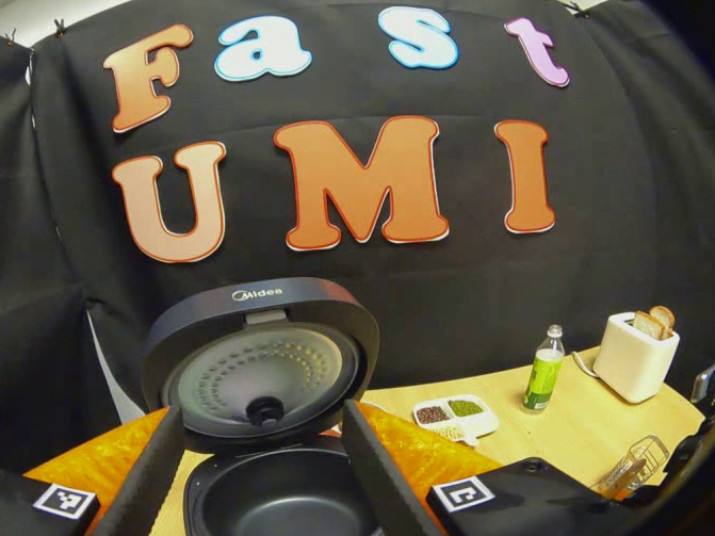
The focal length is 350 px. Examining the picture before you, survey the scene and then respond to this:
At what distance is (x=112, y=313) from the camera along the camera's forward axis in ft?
2.63

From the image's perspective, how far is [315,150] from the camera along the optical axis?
694 millimetres

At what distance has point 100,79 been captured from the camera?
0.60m

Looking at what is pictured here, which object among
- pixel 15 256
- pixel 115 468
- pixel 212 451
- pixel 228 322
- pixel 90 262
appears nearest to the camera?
pixel 115 468

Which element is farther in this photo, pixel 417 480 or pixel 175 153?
pixel 175 153

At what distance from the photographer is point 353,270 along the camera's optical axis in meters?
0.76

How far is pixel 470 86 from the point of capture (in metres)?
0.68

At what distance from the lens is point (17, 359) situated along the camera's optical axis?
1.503 feet

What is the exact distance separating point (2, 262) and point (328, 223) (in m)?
0.79

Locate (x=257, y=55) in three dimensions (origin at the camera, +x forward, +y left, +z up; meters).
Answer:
(0.638, 0.193, 0.574)

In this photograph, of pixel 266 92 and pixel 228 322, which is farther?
pixel 266 92

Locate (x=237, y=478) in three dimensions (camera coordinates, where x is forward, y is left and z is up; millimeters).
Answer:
(317, 120, -290)

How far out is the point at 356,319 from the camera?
0.30 m

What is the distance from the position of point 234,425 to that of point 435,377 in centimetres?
58.6

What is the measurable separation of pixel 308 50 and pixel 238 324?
73.6cm

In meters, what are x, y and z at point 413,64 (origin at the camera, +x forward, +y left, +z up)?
(0.658, -0.172, 0.521)

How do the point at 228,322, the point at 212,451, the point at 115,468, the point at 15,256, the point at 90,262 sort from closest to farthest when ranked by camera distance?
the point at 115,468, the point at 228,322, the point at 212,451, the point at 15,256, the point at 90,262

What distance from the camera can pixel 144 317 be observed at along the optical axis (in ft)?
2.73

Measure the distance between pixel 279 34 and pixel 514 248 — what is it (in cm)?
78.8

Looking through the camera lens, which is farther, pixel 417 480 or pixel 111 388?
pixel 111 388

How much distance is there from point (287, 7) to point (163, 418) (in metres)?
0.95

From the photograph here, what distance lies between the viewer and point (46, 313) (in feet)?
1.95

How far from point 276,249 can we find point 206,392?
18.91 inches
